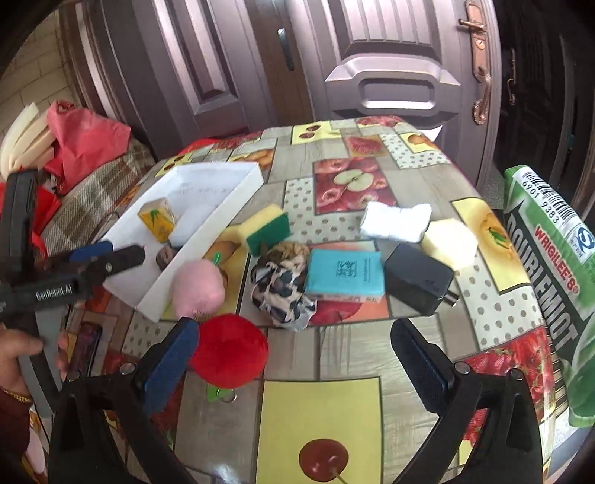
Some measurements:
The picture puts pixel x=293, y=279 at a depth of 190 mm.
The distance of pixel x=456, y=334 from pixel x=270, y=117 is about 870 mm.
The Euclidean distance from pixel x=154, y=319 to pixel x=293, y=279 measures 192 mm.
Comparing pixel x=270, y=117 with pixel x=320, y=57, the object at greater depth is pixel x=270, y=117.
